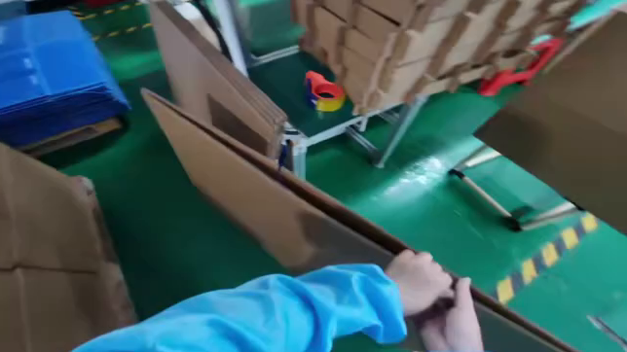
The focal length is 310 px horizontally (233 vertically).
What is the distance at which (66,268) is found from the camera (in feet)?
3.29

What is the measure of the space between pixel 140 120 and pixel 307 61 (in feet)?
4.20

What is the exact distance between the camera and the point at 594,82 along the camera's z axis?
804 mm

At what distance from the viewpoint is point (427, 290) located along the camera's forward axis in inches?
18.99

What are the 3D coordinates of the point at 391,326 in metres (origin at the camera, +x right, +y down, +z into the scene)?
(0.089, 0.225, 0.421)

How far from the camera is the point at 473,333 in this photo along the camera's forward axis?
17.93 inches

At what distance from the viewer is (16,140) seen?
1.49 meters

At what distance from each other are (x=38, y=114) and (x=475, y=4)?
1833mm

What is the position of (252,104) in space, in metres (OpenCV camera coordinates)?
(-0.146, -0.228, 0.713)

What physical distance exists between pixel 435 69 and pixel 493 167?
44.38 inches

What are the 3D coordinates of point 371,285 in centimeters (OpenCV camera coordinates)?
(6.7, 16.8, 41.8)

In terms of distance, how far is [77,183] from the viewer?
1447 millimetres

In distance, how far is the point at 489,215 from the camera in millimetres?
1464

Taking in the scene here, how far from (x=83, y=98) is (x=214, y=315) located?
163.6 cm

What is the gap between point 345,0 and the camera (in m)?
0.51

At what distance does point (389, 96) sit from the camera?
0.66m

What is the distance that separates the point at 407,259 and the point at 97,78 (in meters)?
1.58
